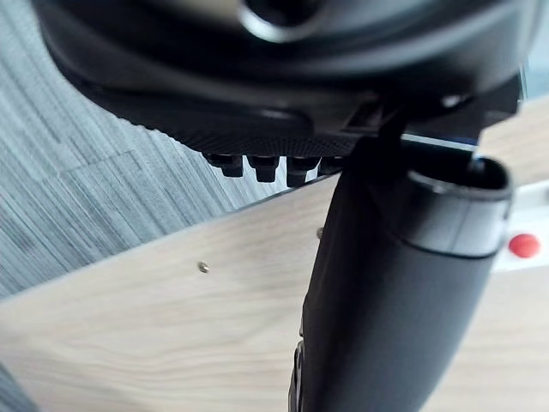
nearest pick (the spot at x=27, y=167, the spot at x=86, y=335):
the spot at x=86, y=335
front-most of the spot at x=129, y=336, the spot at x=63, y=223:
the spot at x=129, y=336
the spot at x=402, y=184 depth value:
0.047 m
